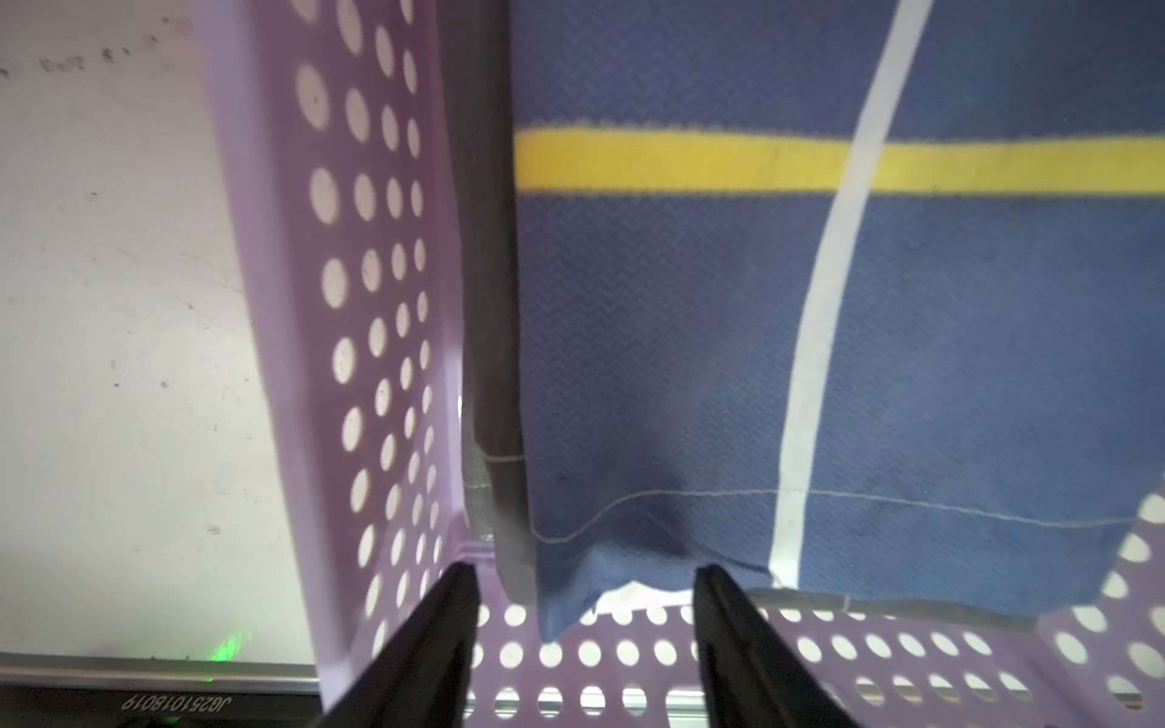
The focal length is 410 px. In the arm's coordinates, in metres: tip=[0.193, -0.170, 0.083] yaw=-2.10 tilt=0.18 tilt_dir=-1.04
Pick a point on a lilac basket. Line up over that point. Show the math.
Lilac basket: pixel (378, 537)
Spot straight below the gripper: (580, 563)
Error right in the image ≈ -0.051 m
Error up in the image ≈ 0.006 m
Image right, in the arm's axes = (cos(yaw), sin(yaw)) = (cos(-2.10), sin(-2.10)) = (-0.505, -0.863)
Image up, in the arm's axes = (-sin(yaw), cos(yaw)) = (0.863, -0.505)
Move = error right × image right + error up × image up = -0.051 × (-0.505, -0.863) + 0.006 × (0.863, -0.505) = (0.031, 0.041) m
Target = tip + move = (0.193, -0.170) + (0.031, 0.041) = (0.224, -0.129) m
Length of the move = √(0.031² + 0.041²) = 0.051 m
Lined up to begin with (within 0.02 m)? 0.051 ≥ 0.02, so no
